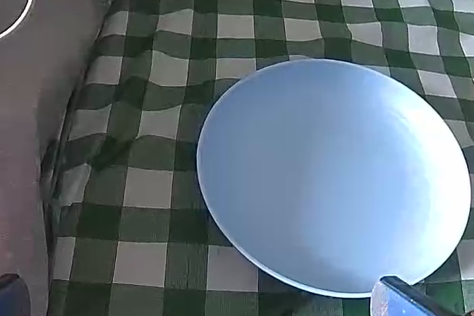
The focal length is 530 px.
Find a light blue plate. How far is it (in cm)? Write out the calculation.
Pixel: (330, 174)
Opposite edges: (208, 115), (459, 241)
Size in pixels = √((459 − 208)² + (241 − 115)²) = 281 px
Real size ≈ 19.8 cm
Distance from the camera = focal length × real size / size in pixels = 530 × 19.8 / 281 = 37.3 cm
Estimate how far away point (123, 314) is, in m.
0.313
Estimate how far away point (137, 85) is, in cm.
42.1
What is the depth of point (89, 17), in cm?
39.8
